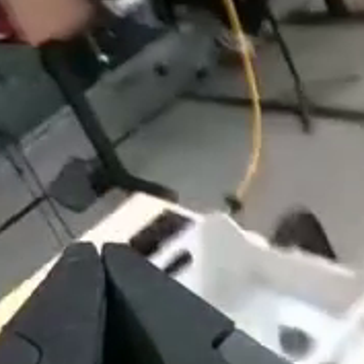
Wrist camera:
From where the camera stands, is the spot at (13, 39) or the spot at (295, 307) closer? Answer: spot at (295, 307)
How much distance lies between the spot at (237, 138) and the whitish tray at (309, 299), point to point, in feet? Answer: 7.2
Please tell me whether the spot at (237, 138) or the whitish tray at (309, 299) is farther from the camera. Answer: spot at (237, 138)
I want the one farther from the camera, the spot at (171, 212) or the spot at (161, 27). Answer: spot at (161, 27)
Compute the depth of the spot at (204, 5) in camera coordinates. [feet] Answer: 10.0
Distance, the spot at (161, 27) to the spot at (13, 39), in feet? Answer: 4.9
